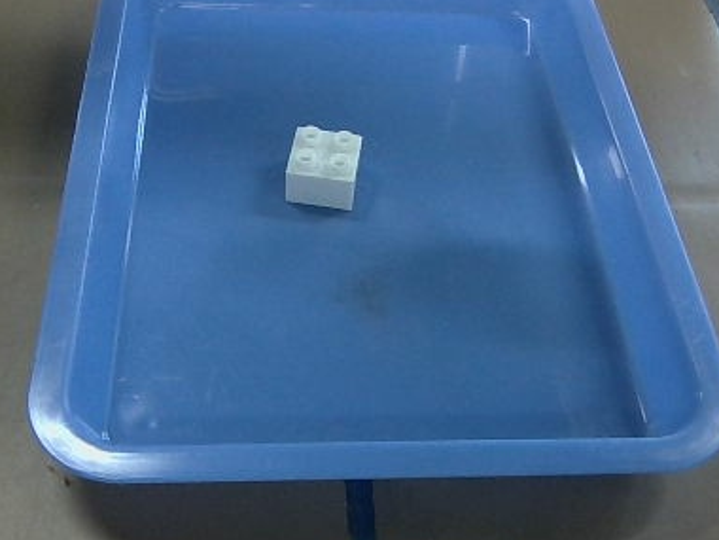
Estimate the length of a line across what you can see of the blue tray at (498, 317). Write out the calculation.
Actual span ≈ 26.4 cm
Edge pixels: (63, 209), (668, 209)
Span in pixels = 668 − 63 = 605 px
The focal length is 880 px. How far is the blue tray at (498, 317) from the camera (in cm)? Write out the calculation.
Depth = focal length × actual span / span in pixels = 880 × 26.4 / 605 = 38.4 cm
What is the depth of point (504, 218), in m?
0.423
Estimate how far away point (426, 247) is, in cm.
41.0
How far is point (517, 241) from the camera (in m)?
0.415
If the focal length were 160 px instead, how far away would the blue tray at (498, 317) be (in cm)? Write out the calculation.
Depth = focal length × actual span / span in pixels = 160 × 26.4 / 605 = 7.0 cm
